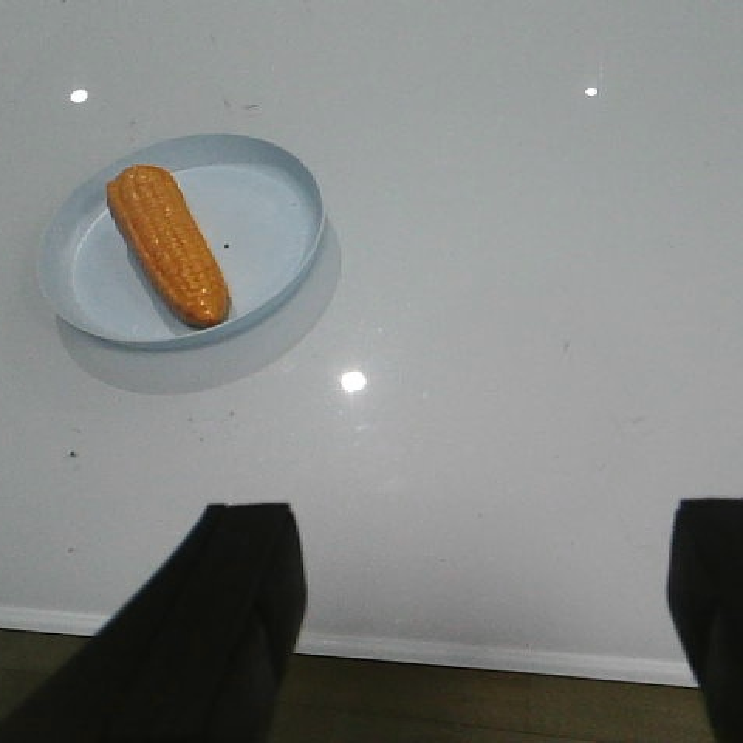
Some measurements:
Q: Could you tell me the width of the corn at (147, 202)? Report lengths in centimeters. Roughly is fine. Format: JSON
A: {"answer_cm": 4}
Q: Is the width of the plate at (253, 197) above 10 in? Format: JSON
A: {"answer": false}
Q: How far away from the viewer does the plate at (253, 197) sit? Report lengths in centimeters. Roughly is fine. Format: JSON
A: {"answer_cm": 54}
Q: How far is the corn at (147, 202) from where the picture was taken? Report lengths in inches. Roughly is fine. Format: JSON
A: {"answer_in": 19}
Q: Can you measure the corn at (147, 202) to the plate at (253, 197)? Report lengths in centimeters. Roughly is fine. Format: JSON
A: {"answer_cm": 8}
